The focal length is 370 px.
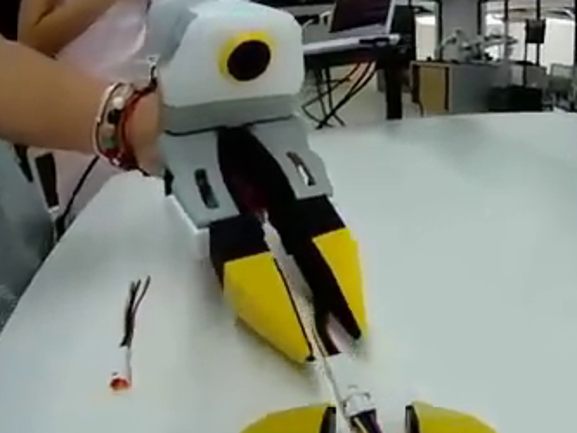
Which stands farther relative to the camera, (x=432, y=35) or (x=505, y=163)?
(x=432, y=35)

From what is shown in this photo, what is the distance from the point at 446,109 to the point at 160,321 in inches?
201.31

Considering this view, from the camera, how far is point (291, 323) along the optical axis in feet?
0.468

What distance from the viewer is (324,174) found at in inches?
7.58

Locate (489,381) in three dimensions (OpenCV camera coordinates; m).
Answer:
(0.081, 0.069, 0.124)

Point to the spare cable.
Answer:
(125, 336)

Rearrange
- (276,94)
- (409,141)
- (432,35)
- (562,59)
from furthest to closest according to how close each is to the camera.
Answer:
1. (432,35)
2. (562,59)
3. (409,141)
4. (276,94)

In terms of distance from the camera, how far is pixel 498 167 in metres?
0.353

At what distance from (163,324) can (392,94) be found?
68.7 cm

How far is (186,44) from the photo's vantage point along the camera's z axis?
0.527ft

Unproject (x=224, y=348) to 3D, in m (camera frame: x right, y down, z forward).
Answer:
(-0.034, 0.065, 0.173)

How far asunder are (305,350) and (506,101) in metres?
5.205

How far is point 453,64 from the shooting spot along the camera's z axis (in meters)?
4.301

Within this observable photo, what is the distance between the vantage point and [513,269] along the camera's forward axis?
7.46 inches

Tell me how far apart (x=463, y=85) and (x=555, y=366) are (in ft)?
17.074

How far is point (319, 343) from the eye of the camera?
0.529 ft

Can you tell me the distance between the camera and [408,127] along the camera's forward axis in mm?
572

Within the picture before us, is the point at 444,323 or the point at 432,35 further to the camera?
the point at 432,35
